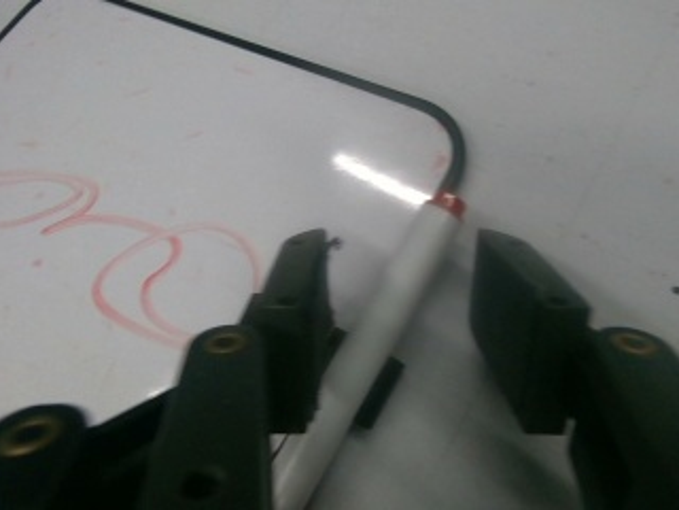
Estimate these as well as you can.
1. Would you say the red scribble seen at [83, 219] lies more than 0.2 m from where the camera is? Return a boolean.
False
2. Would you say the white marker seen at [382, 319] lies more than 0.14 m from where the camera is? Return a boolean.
False
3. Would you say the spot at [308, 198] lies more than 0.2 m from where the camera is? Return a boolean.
False
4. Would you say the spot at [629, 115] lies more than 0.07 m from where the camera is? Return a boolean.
True
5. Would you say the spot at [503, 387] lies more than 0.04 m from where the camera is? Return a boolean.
True
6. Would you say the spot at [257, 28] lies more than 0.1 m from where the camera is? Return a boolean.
True
